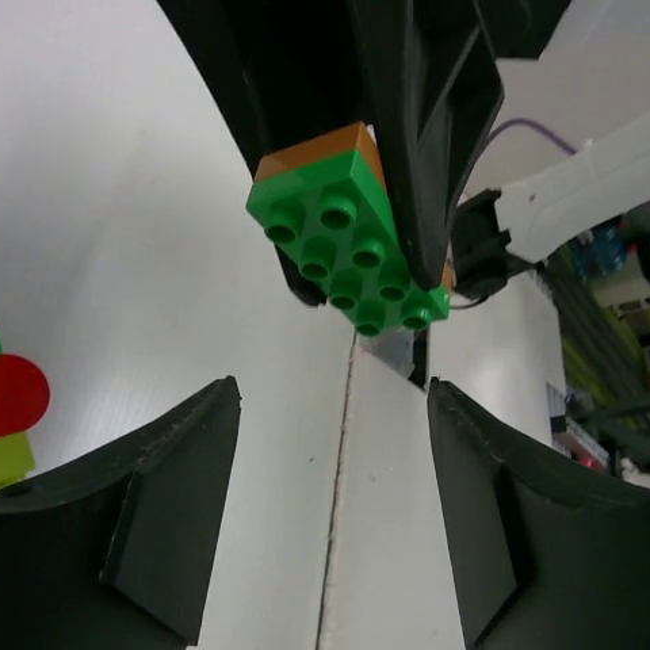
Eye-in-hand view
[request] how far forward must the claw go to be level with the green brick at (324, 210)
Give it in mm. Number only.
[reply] 18
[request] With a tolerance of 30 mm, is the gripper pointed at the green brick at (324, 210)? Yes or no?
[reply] No.
